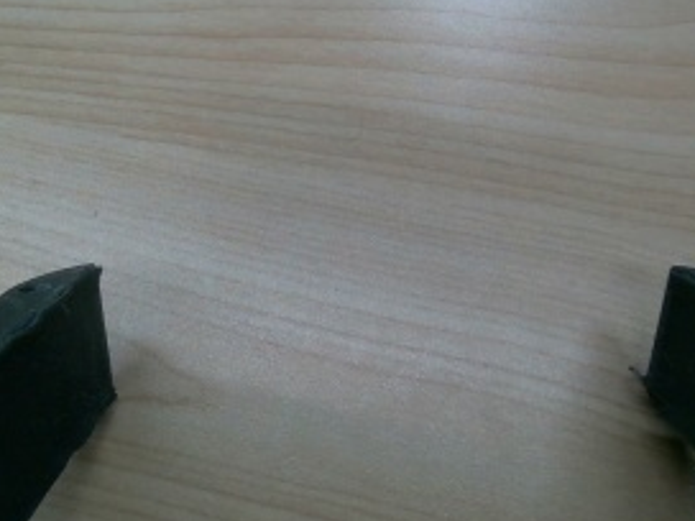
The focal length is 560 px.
What's the z-distance of the point at x=399, y=448 from the camera? 3.8 inches.
Depth reading at the point at x=175, y=243? 4.4 inches.
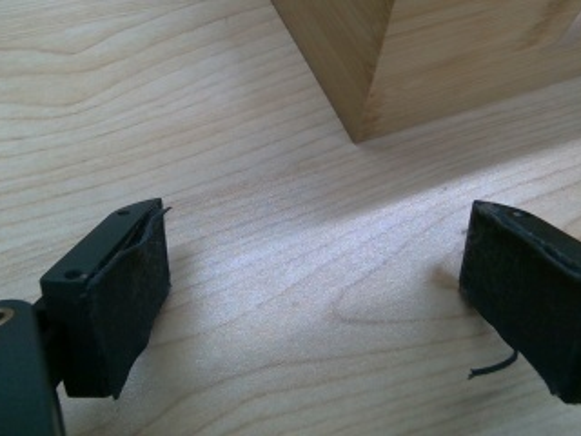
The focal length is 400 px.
What's the z-distance of the point at x=273, y=184 from the camera? 4.5 inches.
Depth reading at the point at x=378, y=169? 4.7 inches.
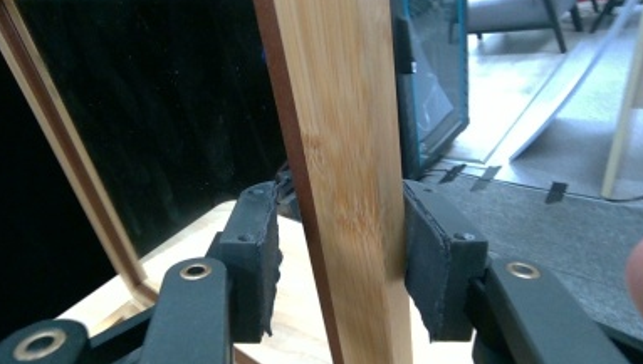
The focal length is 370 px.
What's the z-distance of the point at x=548, y=228 from the camera? 48.1 inches.
Depth reading at the point at x=398, y=275? 3.5 inches.
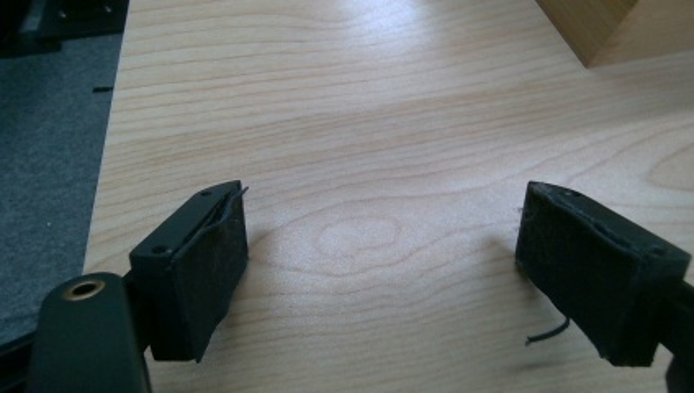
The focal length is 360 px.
What's the z-distance of the point at x=211, y=259 from the camera? 2.8 inches.
Depth reading at the point at x=336, y=195? 4.4 inches.
